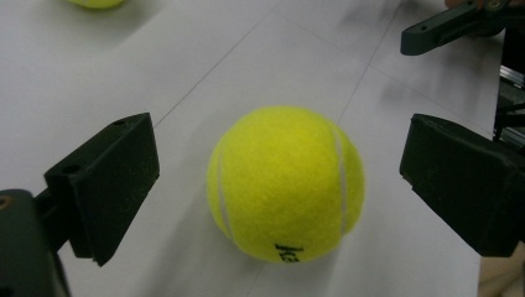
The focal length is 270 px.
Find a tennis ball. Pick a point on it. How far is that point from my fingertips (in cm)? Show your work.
Where the fingertips would meet: pixel (274, 136), depth: about 10.8 cm
Tennis ball: pixel (286, 178), depth: about 8.8 cm
Forward = object depth - fingertip depth = 8.8 - 10.8 = -2.0 cm
Right of the fingertips: about 0.3 cm
Down from the fingertips: about 1.5 cm
Total distance = sqrt(forward^2 + right^2 + down^2) = sqrt((-2.0)^2 + 0.3^2 + 1.5^2) = 2.5 cm
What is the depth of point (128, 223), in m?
0.08
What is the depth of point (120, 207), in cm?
7.4
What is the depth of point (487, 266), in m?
0.15
